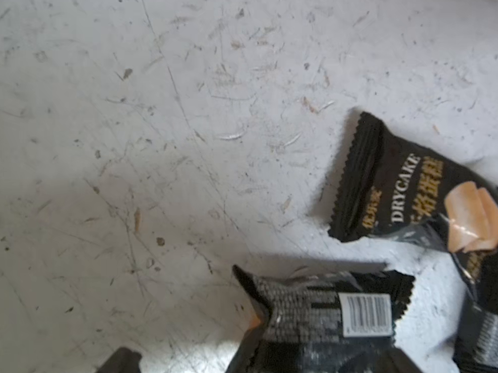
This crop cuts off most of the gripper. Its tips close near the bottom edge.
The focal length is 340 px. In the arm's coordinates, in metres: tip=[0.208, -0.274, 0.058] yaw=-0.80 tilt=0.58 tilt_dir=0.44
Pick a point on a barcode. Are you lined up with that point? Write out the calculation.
Barcode: at (366, 314)
Going straight down, the gripper lands at: (236, 309)
Offset right in the picture ≈ 0.050 m
Offset up in the picture ≈ 0.000 m
Picture right, in the arm's axes = (cos(yaw), sin(yaw)) = (cos(-0.80), sin(-0.80)) = (0.697, -0.717)
Picture up, in the arm's axes = (-sin(yaw), cos(yaw)) = (0.717, 0.697)
Move = offset right · picture right + offset up · picture up = 0.050 · (0.697, -0.717) + 0.000 · (0.717, 0.697) = (0.035, -0.036) m
Target = tip + move = (0.208, -0.274) + (0.035, -0.036) = (0.243, -0.310) m
Distance to move = √(0.035² + (-0.036)²) = 0.050 m
Lined up (within 0.02 m)? 0.050 ≥ 0.02, so no
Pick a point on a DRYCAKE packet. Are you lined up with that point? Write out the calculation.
DRYCAKE packet: at (401, 192)
Going straight down, the gripper lands at: (236, 309)
Offset right in the picture ≈ 0.064 m
Offset up in the picture ≈ 0.045 m
Picture right, in the arm's axes = (cos(yaw), sin(yaw)) = (cos(-0.80), sin(-0.80)) = (0.697, -0.717)
Picture up, in the arm's axes = (-sin(yaw), cos(yaw)) = (0.717, 0.697)
Move = offset right · picture right + offset up · picture up = 0.064 · (0.697, -0.717) + 0.045 · (0.717, 0.697) = (0.077, -0.015) m
Target = tip + move = (0.208, -0.274) + (0.077, -0.015) = (0.285, -0.289) m
Distance to move = √(0.077² + (-0.015)²) = 0.078 m
Lined up (within 0.02 m)? 0.078 ≥ 0.02, so no
